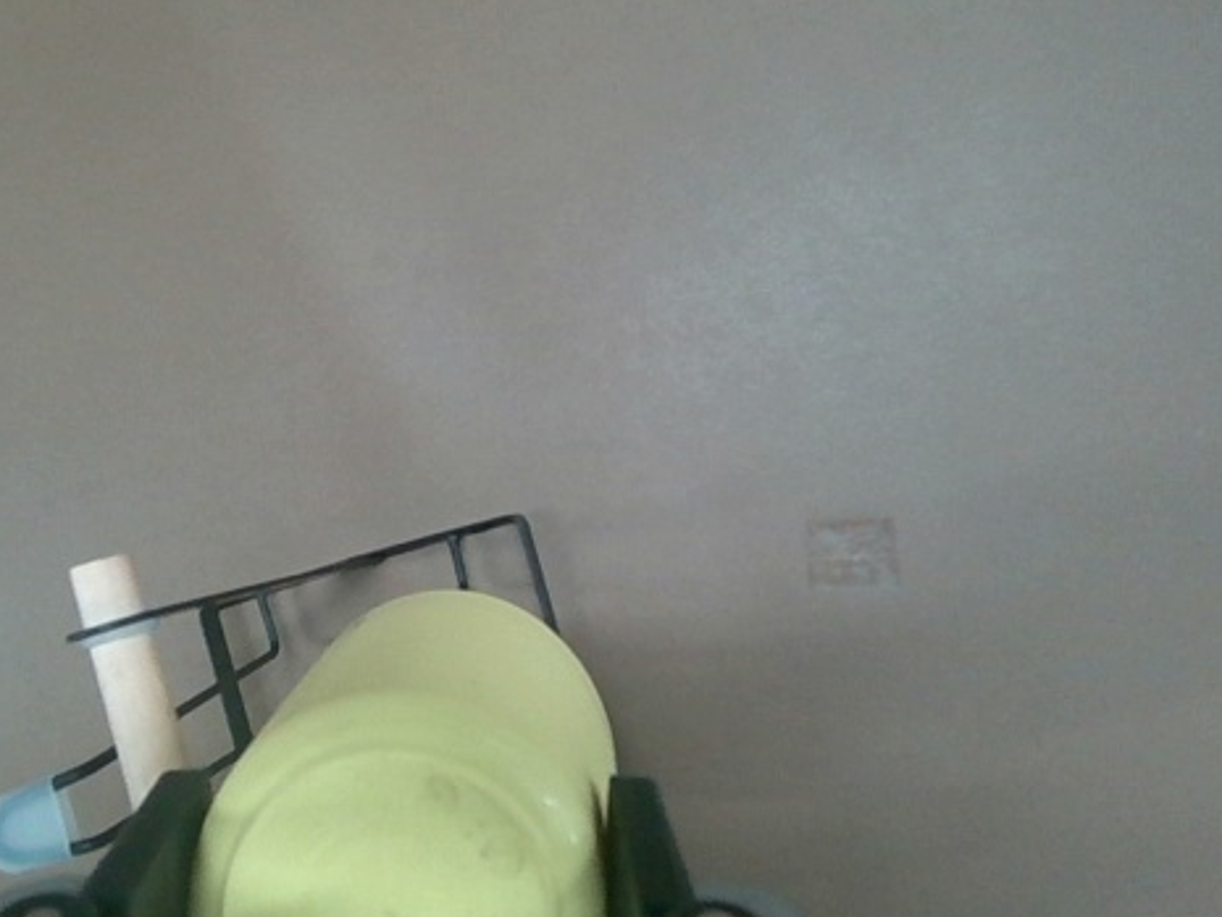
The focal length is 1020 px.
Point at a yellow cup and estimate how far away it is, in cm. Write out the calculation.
Location: (403, 889)
Edge pixels: (203, 835), (597, 835)
Size in the image = 597 - 203 = 394 px
Real size ≈ 5.2 cm
Distance from the camera = focal length * real size / size in the image = 1020 * 5.2 / 394 = 13.5 cm
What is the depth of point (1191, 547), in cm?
32.7
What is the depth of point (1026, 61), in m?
0.34
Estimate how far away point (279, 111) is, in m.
0.40
